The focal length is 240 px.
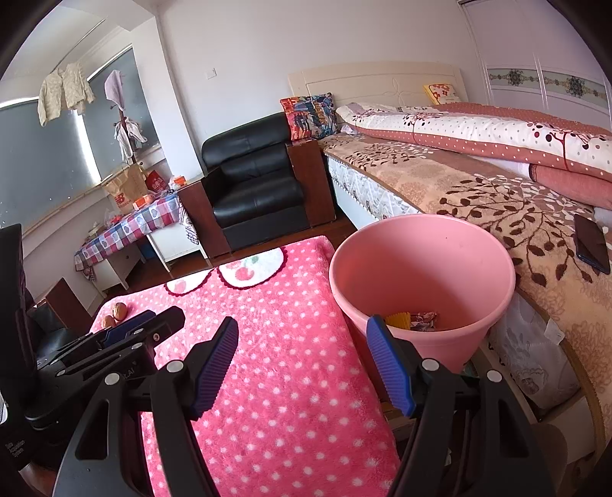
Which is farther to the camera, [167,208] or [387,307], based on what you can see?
[167,208]

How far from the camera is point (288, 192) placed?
4.389ft

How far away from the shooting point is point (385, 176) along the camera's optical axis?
60.6 centimetres

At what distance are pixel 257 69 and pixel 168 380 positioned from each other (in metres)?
2.13

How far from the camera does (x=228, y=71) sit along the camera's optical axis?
1416 mm

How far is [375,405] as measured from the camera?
0.519ft

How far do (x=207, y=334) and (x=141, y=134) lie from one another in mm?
2092

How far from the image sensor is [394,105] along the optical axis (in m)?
1.58

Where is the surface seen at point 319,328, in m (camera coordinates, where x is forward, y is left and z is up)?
(0.238, -0.016, -0.073)

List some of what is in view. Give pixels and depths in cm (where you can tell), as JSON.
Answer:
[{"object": "crumpled wrapper", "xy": [417, 320], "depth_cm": 37.8}, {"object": "bucket", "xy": [420, 275], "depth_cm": 35.4}, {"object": "dark phone", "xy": [591, 248]}, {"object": "bed", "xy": [478, 184], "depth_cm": 37.8}]

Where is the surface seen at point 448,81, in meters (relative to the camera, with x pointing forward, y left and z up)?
(1.446, -1.380, 1.711)

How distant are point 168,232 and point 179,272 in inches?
11.94

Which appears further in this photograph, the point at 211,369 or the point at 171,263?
the point at 171,263

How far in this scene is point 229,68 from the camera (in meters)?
1.40

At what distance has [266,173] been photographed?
5.312 feet

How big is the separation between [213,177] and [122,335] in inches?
59.20

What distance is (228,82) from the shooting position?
4.829 feet

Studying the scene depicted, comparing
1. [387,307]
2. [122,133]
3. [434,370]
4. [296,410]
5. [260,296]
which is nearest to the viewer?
[434,370]
